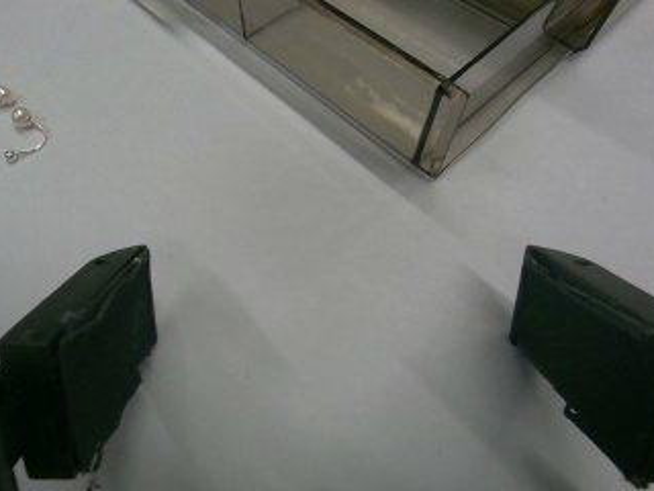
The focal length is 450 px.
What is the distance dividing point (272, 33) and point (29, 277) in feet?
0.33

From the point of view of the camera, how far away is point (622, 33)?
158 mm

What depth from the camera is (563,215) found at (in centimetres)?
12.2

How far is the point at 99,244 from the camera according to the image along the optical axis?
0.11 m

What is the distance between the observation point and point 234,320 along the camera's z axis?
103 mm

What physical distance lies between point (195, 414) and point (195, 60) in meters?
0.11

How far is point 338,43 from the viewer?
0.11m

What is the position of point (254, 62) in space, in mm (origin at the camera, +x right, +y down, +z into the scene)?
(-24, -60, 143)

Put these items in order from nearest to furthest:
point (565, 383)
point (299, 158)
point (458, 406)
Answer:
1. point (565, 383)
2. point (458, 406)
3. point (299, 158)

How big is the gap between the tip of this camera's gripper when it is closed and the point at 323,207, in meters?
0.02

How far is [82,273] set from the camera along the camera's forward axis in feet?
0.24

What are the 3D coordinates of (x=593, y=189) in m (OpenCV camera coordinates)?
(0.073, -0.015, 0.127)

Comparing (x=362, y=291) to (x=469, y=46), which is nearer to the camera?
(x=362, y=291)

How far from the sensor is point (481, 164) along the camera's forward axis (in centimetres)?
12.9

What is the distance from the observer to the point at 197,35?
0.15 meters

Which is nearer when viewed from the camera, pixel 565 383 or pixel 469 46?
pixel 565 383

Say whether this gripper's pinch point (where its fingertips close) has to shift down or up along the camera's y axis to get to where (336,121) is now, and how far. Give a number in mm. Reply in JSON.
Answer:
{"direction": "up", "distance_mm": 43}

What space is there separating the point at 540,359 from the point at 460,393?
22 mm

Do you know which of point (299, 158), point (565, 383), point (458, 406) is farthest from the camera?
point (299, 158)

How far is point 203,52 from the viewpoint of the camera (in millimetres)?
144

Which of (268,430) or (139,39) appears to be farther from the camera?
(139,39)

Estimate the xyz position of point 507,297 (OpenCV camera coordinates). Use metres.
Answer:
(0.043, 0.013, 0.110)

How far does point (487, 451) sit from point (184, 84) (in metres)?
0.13

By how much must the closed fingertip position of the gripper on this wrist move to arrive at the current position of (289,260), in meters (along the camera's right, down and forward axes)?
(-0.010, -0.003, -0.002)

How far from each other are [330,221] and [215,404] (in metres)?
0.05

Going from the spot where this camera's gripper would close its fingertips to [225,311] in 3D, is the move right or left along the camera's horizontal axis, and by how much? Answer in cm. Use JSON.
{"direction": "left", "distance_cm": 2.5}

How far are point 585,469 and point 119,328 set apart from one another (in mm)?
95
